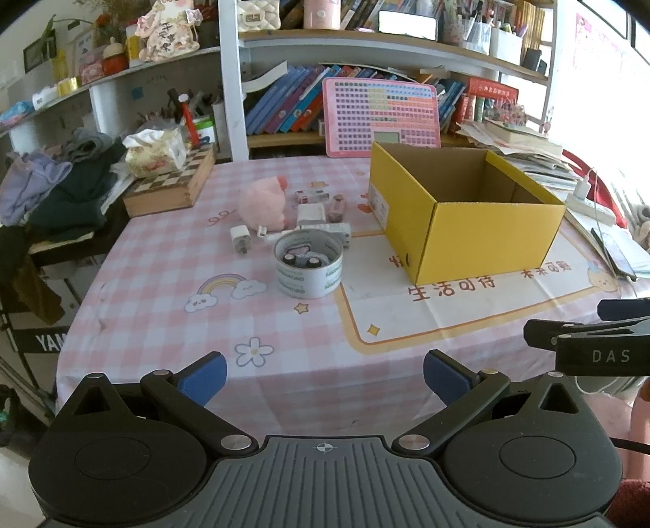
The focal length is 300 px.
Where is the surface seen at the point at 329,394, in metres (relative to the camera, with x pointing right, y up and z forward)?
(0.003, -0.120, 0.303)

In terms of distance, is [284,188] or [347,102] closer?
[284,188]

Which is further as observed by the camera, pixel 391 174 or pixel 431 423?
pixel 391 174

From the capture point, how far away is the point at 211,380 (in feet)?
0.379

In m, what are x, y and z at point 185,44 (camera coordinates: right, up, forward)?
(-0.320, 0.537, 0.475)

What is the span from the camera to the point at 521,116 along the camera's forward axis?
736 mm

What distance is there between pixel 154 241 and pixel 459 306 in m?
0.470

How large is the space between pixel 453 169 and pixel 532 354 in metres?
0.345

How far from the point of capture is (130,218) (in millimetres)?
517

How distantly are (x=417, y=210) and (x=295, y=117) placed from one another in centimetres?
56.2

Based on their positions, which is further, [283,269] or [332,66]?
[332,66]

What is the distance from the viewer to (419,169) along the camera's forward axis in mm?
485

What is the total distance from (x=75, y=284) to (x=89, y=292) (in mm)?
854

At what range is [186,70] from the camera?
72.4cm

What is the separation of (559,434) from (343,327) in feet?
0.900

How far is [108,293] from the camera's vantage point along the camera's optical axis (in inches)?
13.90

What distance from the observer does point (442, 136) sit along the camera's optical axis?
0.800m

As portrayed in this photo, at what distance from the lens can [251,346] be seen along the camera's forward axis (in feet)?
0.993

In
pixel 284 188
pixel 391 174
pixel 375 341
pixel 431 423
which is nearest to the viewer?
pixel 431 423

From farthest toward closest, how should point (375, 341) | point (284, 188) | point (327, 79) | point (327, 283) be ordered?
point (327, 79), point (284, 188), point (327, 283), point (375, 341)

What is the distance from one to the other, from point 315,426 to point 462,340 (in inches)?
7.99

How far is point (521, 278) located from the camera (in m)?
0.382

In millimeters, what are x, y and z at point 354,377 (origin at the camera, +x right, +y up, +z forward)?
(29, -98, 294)
